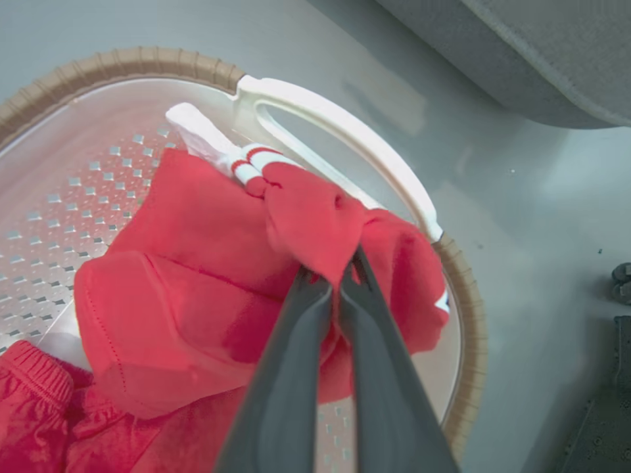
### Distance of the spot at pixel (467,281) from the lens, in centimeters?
15.4 centimeters

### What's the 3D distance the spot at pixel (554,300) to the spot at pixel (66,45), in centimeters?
54.2 centimeters

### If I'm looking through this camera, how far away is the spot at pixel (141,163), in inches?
7.5 inches

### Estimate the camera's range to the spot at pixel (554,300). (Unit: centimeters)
35.4 centimeters

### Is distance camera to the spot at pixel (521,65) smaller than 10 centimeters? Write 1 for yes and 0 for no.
0

